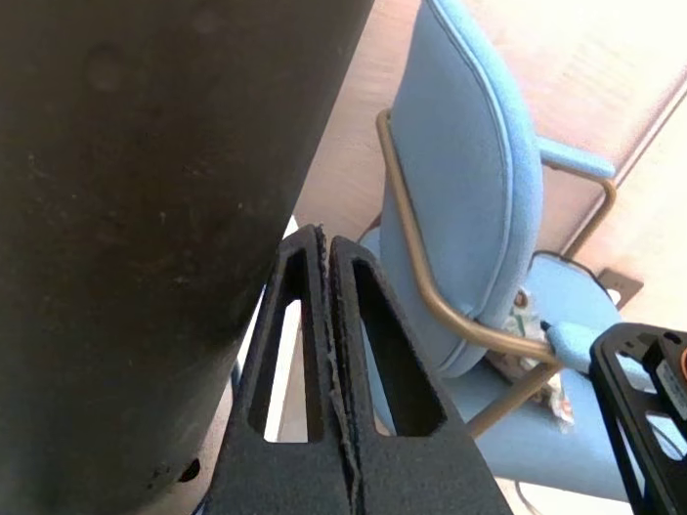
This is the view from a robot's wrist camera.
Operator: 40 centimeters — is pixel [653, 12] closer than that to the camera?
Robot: Nope.
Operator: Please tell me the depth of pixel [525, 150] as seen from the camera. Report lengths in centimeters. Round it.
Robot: Roughly 57 centimeters.
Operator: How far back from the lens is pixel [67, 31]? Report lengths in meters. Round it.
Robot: Roughly 0.05 meters.
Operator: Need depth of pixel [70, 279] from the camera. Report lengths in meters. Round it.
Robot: Roughly 0.07 meters.
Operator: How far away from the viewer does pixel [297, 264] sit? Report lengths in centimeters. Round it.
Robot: Roughly 12 centimeters.
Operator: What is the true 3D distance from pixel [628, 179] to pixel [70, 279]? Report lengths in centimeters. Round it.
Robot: Roughly 127 centimeters.
